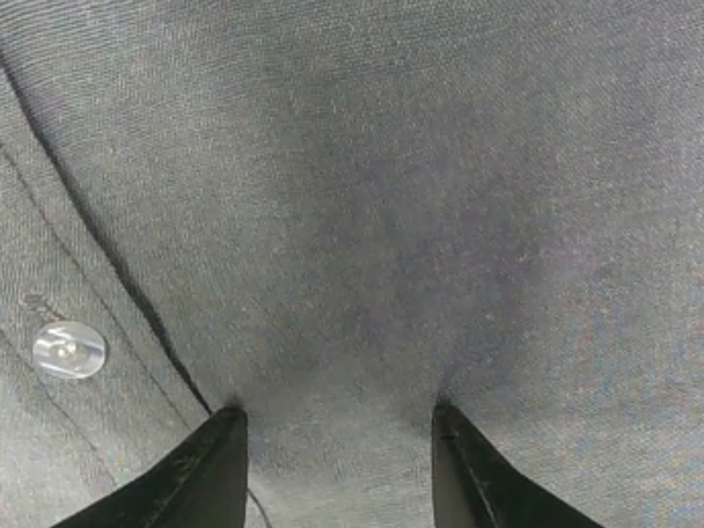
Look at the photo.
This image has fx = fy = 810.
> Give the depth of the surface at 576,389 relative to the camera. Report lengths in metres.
Around 0.147 m.
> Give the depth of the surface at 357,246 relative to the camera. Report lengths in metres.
Around 0.127 m.
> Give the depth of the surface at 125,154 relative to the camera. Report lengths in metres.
Around 0.116 m.
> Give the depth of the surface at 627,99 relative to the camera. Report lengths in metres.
Around 0.113 m.
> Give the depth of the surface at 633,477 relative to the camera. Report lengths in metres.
Around 0.162 m.
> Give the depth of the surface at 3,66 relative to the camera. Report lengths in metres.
Around 0.108 m.
